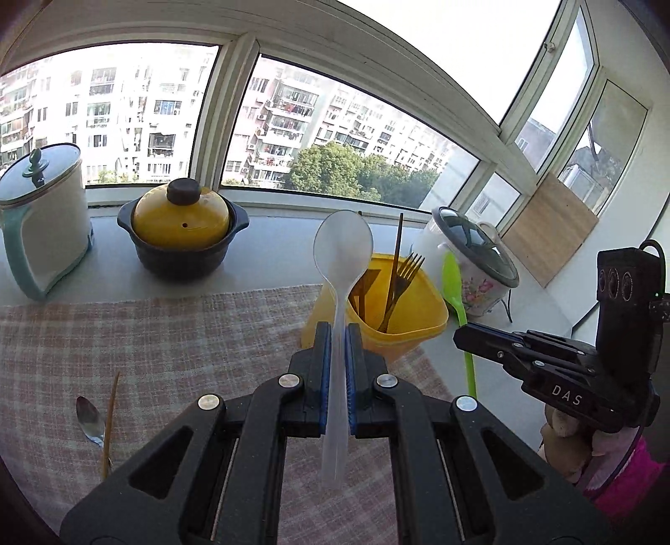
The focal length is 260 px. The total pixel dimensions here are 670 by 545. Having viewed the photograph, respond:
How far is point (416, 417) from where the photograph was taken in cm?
6.2

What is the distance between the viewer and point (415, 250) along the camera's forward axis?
1.932 feet

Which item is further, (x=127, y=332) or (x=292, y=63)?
(x=292, y=63)

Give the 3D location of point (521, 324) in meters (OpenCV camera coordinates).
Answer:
(0.622, 0.199, 0.684)

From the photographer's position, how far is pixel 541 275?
1138 millimetres

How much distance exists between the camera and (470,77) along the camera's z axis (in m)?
0.524

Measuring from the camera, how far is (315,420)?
0.067 meters

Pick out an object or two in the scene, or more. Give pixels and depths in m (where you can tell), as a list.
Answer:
- clear plastic spoon [342,252]
- cloth [168,336]: 0.259 m
- yellow utensil tub [413,323]: 0.330 m
- metal spoon [90,419]
- single chopstick [110,415]
- green spoon [454,281]: 0.181 m

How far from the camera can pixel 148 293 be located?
28.4 centimetres

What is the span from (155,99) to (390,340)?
0.503 metres

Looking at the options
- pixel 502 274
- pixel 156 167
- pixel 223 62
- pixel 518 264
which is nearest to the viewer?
pixel 223 62

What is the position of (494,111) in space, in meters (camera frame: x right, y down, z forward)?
(0.557, -0.538, 0.664)

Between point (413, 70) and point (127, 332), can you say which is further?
point (413, 70)

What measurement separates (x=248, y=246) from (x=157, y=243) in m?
0.192

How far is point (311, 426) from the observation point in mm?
66

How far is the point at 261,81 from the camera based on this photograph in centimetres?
36.5

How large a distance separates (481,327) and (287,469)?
0.239 m

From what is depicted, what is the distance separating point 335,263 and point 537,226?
1.561 m
